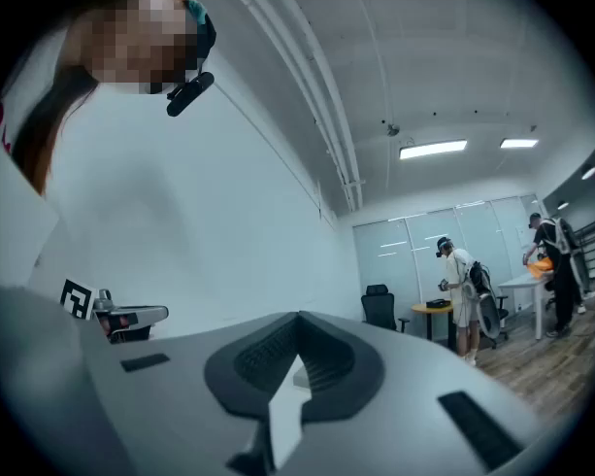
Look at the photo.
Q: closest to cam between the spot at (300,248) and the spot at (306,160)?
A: the spot at (300,248)
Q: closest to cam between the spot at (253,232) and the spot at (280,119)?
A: the spot at (253,232)
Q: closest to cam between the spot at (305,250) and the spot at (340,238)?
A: the spot at (305,250)
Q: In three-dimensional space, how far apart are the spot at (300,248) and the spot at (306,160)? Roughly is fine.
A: about 1.3 m
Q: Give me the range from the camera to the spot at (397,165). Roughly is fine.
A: about 2.6 m
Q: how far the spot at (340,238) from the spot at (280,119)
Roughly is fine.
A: about 2.2 m
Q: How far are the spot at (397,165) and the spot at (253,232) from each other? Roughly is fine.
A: about 3.3 m
